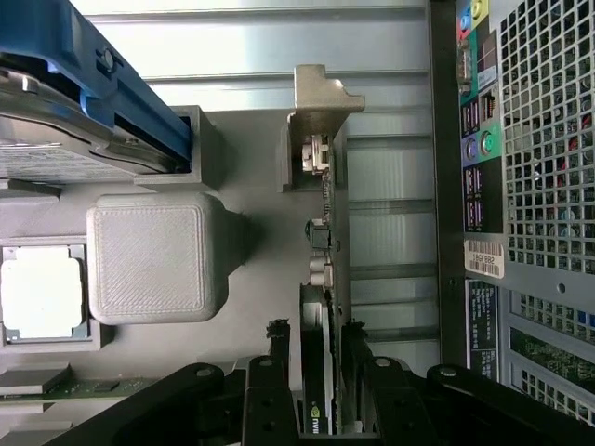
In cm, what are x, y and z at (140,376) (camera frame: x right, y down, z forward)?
(-9.2, 8.8, 21.5)

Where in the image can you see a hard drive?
(55, 158)

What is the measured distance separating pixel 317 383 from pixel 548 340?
106mm

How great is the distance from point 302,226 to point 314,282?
6.8 centimetres

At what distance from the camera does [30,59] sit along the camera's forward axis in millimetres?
70

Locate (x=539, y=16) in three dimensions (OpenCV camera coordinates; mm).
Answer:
(96, -83, 142)

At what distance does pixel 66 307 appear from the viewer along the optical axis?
0.649 ft

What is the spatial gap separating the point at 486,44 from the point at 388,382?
169 millimetres

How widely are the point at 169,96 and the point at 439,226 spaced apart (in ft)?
0.58

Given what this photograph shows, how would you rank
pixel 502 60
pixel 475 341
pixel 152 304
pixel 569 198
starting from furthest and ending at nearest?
pixel 475 341 > pixel 502 60 > pixel 569 198 > pixel 152 304

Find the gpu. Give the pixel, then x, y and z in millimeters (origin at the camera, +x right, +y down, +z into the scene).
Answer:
(327, 278), at (13, 20, 147)

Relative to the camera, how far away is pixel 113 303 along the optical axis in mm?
76

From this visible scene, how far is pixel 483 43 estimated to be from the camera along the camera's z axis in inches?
7.09

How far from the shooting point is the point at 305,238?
0.22 metres

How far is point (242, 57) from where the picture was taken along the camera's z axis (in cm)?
22.1

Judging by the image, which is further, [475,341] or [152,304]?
[475,341]

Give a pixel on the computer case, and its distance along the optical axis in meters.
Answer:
(548,139), 0.142 meters

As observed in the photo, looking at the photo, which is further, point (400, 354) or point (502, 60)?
point (400, 354)

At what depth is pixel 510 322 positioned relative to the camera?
20.0 cm

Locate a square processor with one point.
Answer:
(42, 296)

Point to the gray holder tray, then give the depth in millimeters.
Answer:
[250,186], 216 millimeters

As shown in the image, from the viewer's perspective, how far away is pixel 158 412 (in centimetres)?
8.2
